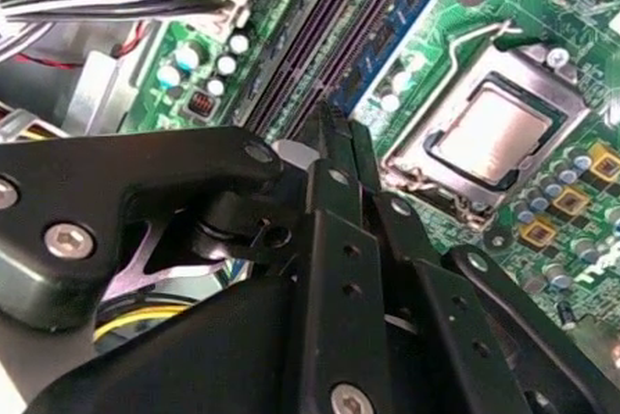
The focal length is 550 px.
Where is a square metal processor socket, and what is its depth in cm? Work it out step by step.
Position in the image: (475, 146)
Edge pixels: (463, 171), (522, 102)
Span in the image = √((522 − 463)² + (171 − 102)²) = 91 px
True span ≈ 3.2 cm
Distance = focal length × true span ÷ span in the image = 550 × 3.2 ÷ 91 = 19.3 cm
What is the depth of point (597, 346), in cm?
25.0
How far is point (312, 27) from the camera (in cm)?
18.1
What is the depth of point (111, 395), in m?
0.062
